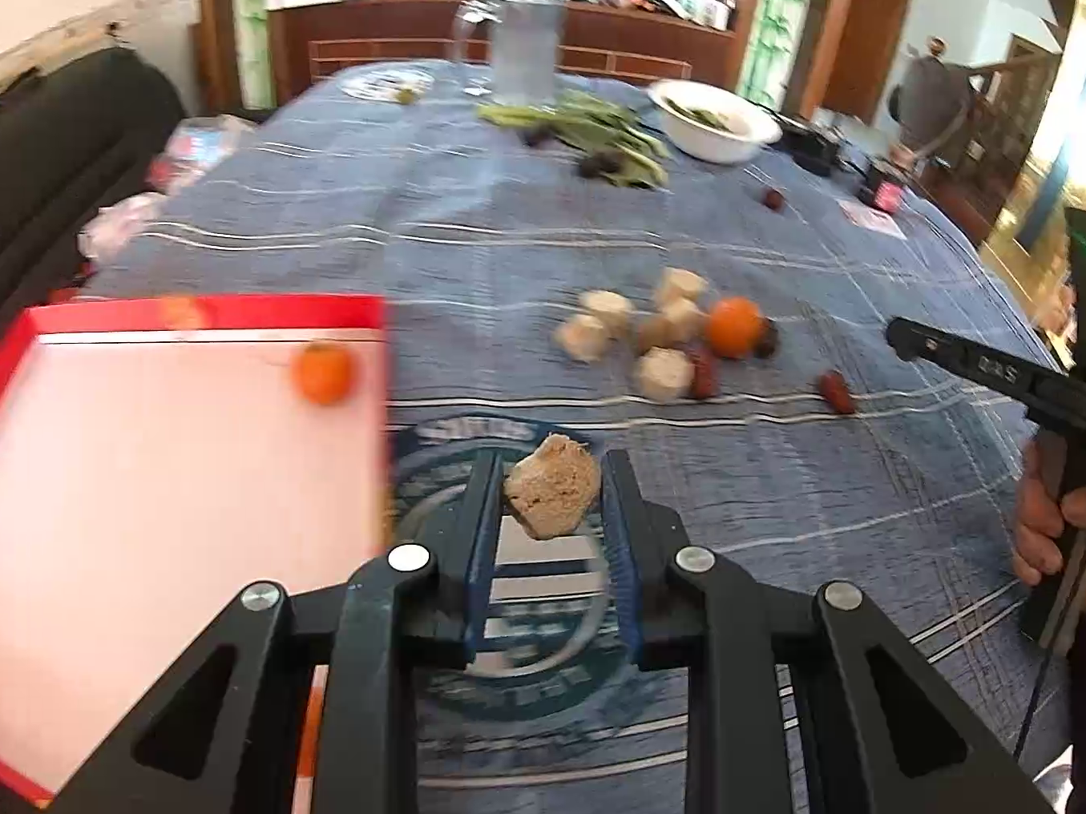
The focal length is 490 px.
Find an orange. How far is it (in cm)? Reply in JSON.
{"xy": [733, 330], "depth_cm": 26.2}
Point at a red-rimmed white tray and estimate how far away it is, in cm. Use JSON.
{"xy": [136, 460], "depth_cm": 16.8}
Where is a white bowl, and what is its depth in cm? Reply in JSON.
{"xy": [755, 127], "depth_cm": 49.9}
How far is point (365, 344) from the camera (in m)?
0.247
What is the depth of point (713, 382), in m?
0.247
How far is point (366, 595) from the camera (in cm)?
6.7
